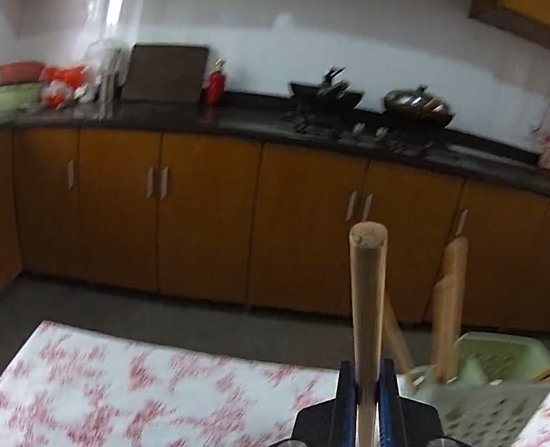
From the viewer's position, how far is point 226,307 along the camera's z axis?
5.519ft

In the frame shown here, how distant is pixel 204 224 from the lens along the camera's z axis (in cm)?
150.1

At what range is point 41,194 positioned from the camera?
151.0 centimetres

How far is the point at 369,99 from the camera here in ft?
5.98

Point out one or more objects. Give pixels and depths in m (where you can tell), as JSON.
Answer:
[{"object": "counter", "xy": [240, 127], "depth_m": 1.392}, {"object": "pale green perforated holder", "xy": [488, 402], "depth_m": 0.258}, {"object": "wooden chopstick", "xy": [367, 305]}]

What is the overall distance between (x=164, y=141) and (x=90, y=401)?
115.9 centimetres

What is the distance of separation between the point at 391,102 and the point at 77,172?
1.31 meters

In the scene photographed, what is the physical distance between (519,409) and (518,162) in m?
1.95

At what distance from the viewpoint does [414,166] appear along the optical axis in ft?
4.45

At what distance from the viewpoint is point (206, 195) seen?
4.785 ft

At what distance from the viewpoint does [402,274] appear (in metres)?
1.51

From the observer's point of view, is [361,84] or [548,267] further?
[361,84]

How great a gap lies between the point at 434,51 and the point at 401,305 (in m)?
1.25

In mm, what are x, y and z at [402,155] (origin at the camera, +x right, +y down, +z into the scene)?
(446, -253, 1350)

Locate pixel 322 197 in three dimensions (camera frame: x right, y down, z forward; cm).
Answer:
(16.9, -9.6, 142.7)

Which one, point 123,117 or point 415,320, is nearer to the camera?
point 123,117

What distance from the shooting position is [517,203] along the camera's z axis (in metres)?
1.36

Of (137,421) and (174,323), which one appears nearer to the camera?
(137,421)
